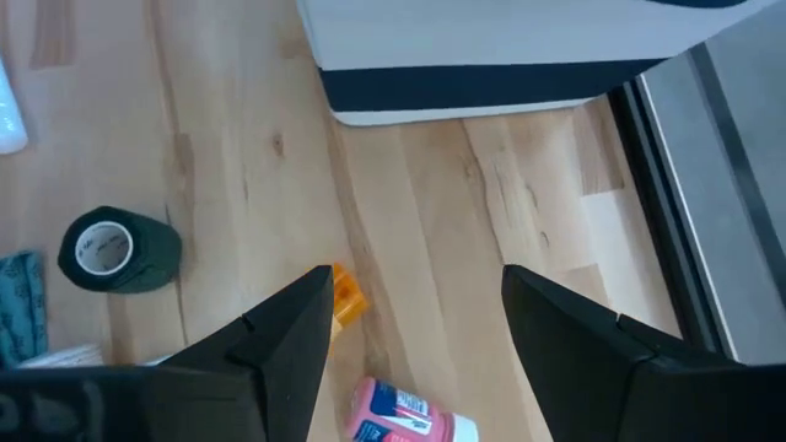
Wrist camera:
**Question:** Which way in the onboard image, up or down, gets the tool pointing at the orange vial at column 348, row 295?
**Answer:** down

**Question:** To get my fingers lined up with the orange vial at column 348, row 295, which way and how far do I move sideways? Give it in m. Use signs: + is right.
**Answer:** -0.039

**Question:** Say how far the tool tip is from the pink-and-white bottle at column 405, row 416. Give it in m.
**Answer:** 0.163

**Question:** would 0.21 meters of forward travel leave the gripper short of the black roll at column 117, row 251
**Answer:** no

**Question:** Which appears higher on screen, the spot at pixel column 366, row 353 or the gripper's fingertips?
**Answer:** the gripper's fingertips

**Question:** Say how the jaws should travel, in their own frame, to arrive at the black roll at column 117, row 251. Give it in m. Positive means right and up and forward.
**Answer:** (-0.172, -0.043, 0.116)

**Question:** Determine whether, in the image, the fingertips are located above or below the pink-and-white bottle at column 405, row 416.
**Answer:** above

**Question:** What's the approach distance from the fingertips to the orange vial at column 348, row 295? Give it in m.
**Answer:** 0.133

